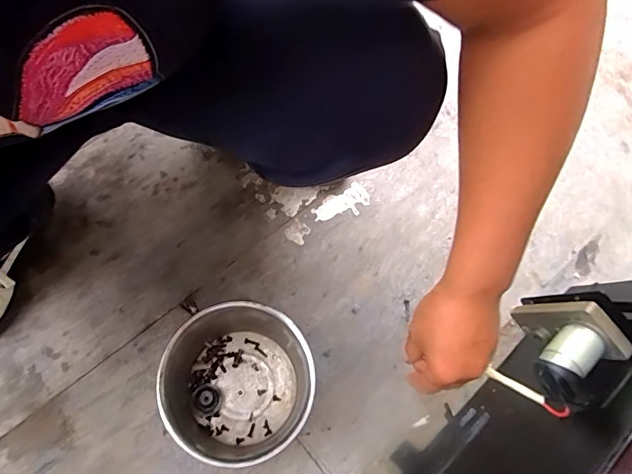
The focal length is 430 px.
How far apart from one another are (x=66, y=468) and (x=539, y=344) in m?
0.56

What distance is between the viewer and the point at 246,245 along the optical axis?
60.2 centimetres

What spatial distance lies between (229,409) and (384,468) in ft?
0.64

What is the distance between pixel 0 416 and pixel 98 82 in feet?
1.54

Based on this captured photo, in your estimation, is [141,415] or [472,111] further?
[141,415]

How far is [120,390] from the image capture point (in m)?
0.52

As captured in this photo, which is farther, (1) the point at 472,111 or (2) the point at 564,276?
(2) the point at 564,276

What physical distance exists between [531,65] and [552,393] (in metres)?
0.30

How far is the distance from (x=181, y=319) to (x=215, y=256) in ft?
0.31

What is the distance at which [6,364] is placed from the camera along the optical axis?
515 millimetres

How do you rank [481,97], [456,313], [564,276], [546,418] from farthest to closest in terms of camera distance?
[564,276], [546,418], [456,313], [481,97]

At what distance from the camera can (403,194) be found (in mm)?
663

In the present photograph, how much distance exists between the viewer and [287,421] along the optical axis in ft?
1.70

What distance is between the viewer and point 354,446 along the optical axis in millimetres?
519

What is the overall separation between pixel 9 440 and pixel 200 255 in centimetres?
31.4

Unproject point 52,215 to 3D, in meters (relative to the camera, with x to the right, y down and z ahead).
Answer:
(-0.385, -0.031, 0.596)

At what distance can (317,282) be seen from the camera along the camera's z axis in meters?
0.59

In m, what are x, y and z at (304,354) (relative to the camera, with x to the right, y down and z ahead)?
(-0.013, 0.125, 0.459)

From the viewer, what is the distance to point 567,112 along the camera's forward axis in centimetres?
28.0

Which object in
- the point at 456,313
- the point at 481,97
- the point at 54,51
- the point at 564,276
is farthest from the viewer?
the point at 564,276

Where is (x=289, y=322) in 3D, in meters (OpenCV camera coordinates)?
(-0.030, 0.093, 0.466)

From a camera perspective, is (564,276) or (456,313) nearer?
(456,313)

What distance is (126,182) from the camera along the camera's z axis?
628 mm
